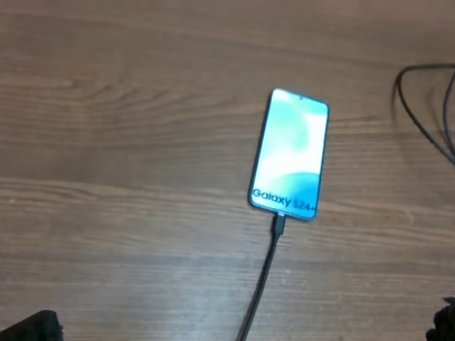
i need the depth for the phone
413 mm
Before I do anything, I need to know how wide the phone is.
74 mm
